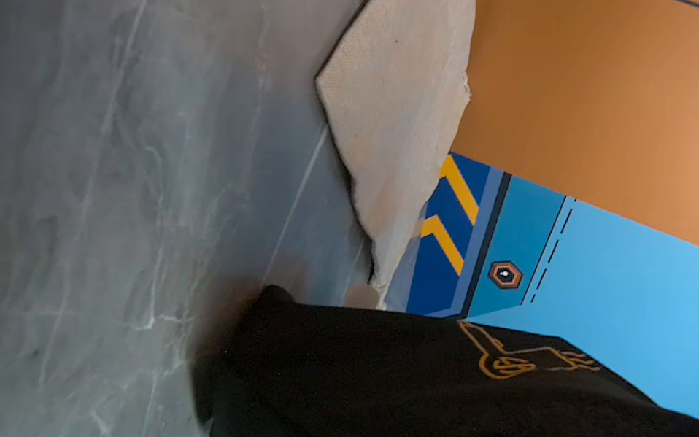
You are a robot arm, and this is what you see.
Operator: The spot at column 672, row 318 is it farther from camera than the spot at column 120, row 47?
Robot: yes
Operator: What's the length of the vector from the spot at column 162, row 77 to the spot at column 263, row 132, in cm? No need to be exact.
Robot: 5
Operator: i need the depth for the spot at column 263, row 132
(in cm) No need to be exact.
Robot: 20
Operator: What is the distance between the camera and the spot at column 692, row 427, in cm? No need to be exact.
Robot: 12
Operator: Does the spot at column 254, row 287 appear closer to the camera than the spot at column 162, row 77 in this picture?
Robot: no
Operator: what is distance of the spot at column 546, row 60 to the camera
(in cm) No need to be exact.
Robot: 45
